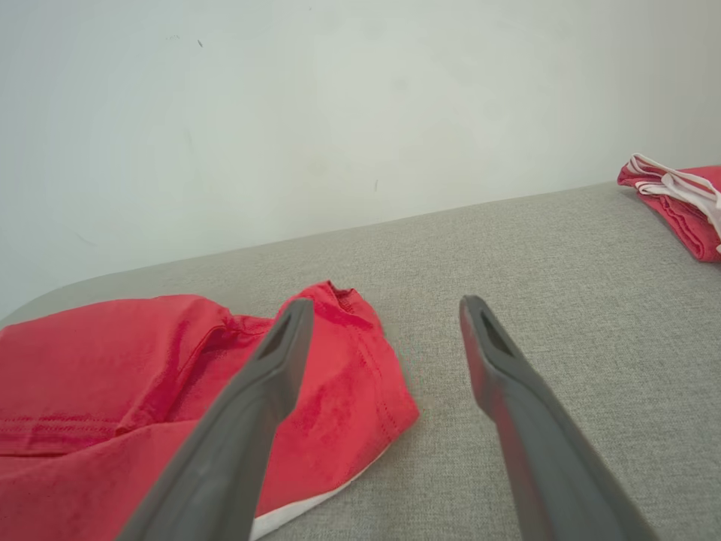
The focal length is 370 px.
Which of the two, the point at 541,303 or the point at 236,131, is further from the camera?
the point at 236,131

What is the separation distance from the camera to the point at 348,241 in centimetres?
40.9

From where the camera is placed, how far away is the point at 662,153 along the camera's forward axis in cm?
47.2

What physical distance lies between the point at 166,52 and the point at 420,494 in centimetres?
64.1

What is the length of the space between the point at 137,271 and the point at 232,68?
311 millimetres

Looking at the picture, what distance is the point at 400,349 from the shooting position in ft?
0.755

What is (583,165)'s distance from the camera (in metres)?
0.503

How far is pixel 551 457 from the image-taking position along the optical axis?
0.193ft

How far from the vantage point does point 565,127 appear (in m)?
0.487

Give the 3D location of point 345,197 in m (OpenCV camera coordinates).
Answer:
(-0.023, -0.117, 0.601)

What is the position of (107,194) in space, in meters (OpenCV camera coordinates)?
(-0.439, -0.132, 0.684)

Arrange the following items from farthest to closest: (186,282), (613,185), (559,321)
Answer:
(186,282) > (613,185) > (559,321)

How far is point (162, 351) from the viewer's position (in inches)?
9.61

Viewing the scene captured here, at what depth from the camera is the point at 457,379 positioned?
0.652 ft

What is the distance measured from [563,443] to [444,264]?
0.246 metres

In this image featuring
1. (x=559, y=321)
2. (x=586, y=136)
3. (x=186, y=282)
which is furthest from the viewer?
(x=586, y=136)

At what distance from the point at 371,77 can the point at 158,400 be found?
1.526ft

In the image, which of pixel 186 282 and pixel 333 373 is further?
pixel 186 282

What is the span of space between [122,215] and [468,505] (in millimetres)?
755

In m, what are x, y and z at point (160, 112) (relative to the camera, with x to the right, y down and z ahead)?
(-0.300, -0.238, 0.596)

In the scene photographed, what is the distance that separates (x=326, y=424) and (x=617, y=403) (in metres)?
0.147

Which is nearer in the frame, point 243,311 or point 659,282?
point 659,282

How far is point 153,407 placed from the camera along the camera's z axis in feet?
0.745
